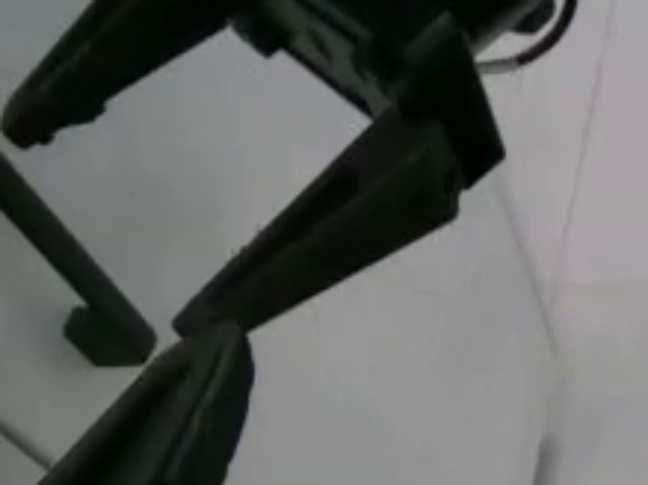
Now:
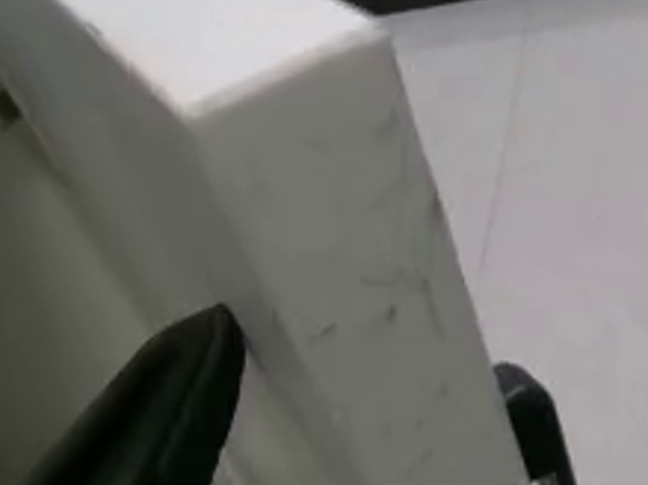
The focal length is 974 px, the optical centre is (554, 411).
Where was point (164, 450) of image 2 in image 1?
on the gripper
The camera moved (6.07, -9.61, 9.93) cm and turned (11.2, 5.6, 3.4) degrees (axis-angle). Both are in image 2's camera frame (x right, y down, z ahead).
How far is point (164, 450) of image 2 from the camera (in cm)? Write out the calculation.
In image 1: it moves with the camera, so can't triangulate
Depth by eye ~ 9.4 cm
